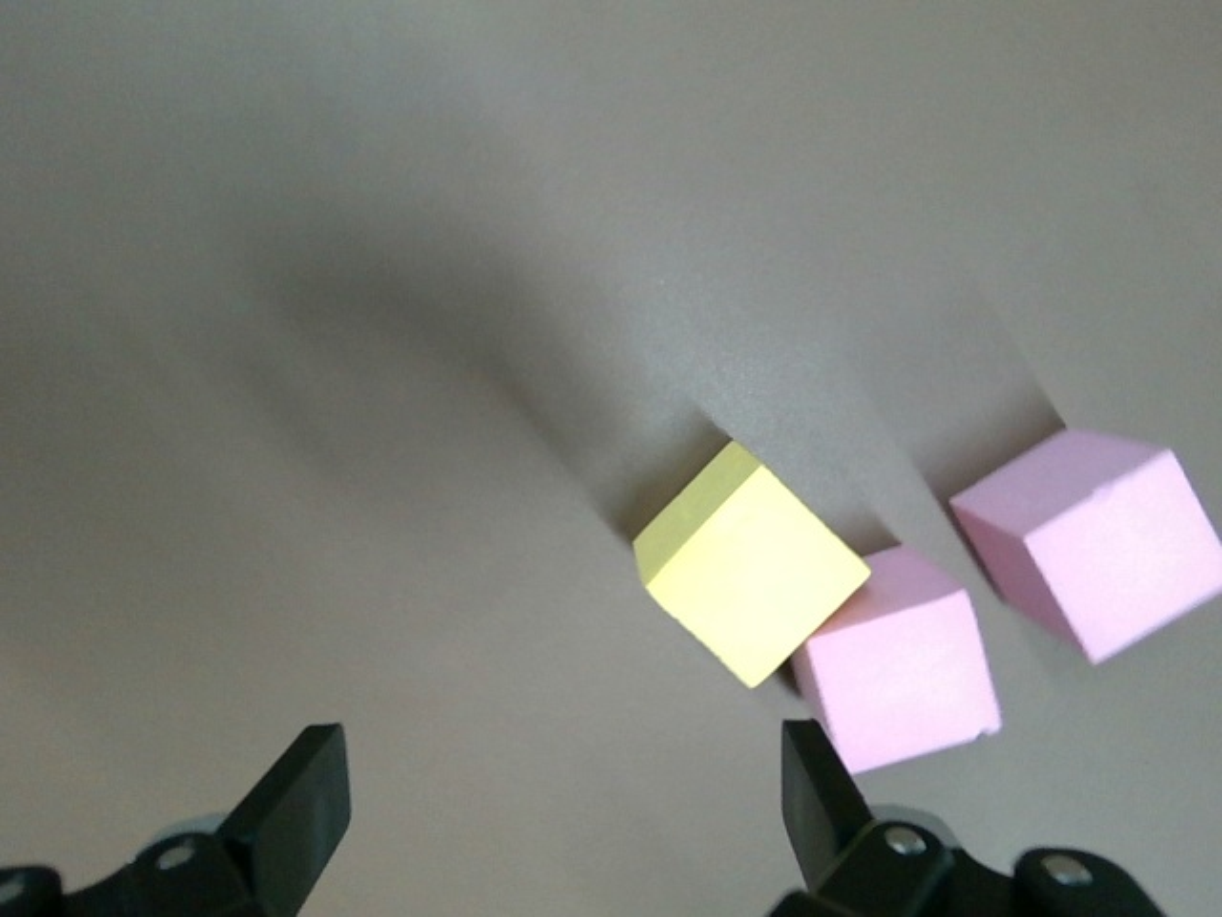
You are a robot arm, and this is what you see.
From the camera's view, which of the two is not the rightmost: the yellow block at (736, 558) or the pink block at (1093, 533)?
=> the yellow block
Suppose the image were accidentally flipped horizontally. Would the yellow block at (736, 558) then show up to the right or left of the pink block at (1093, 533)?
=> right
